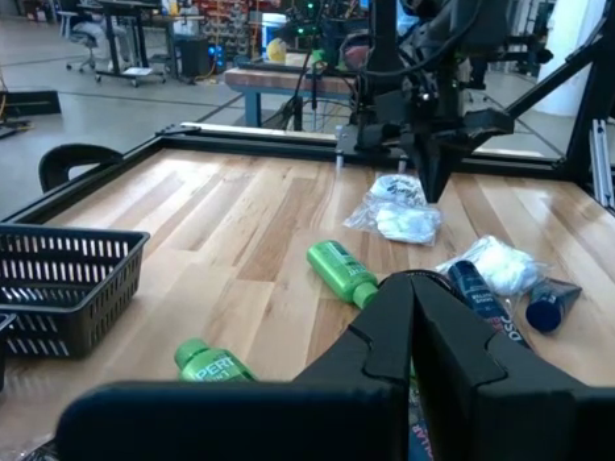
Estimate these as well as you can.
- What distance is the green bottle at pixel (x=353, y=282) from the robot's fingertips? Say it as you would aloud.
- twenty-seven centimetres
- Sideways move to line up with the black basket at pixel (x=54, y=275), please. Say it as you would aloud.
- twenty-nine centimetres left
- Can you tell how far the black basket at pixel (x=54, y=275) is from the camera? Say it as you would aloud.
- thirty-seven centimetres
